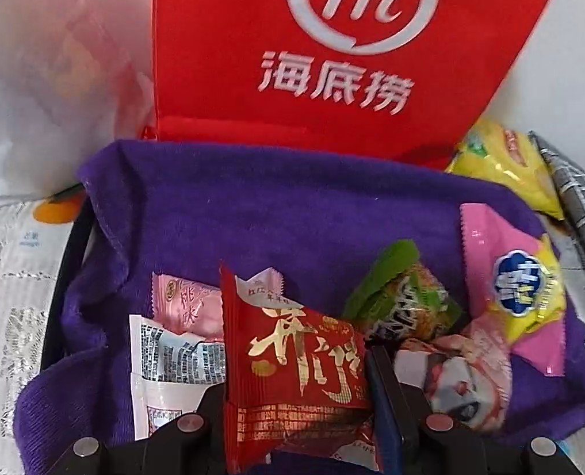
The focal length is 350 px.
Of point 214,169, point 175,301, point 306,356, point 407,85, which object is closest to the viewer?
point 306,356

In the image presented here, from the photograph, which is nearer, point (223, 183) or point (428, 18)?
point (428, 18)

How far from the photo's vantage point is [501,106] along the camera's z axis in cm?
35.8

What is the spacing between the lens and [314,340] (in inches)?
3.82

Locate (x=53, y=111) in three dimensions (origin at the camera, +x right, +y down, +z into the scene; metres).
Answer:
(-0.145, -0.079, 0.169)

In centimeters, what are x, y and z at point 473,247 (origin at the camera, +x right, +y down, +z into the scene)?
(11.5, 0.5, 20.5)

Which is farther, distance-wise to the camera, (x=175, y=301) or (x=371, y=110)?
(x=371, y=110)

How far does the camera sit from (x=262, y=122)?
226 millimetres

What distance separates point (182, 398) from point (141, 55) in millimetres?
273

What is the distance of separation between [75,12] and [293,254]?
218 millimetres

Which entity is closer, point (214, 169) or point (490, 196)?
point (214, 169)

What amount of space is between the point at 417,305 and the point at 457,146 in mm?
152

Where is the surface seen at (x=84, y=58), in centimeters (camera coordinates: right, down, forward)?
(-13.2, -11.5, 17.5)

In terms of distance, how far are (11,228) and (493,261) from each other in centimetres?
32.5

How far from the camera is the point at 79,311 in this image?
143mm

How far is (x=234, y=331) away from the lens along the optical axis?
8.6cm

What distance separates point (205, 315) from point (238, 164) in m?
0.115

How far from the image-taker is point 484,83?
0.651 ft

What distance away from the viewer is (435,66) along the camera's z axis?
0.629 ft

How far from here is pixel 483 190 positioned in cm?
26.8

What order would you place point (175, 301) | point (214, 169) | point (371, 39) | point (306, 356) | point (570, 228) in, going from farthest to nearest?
point (570, 228) → point (214, 169) → point (371, 39) → point (175, 301) → point (306, 356)

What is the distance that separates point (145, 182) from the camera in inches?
8.74

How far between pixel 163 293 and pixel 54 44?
6.36 inches
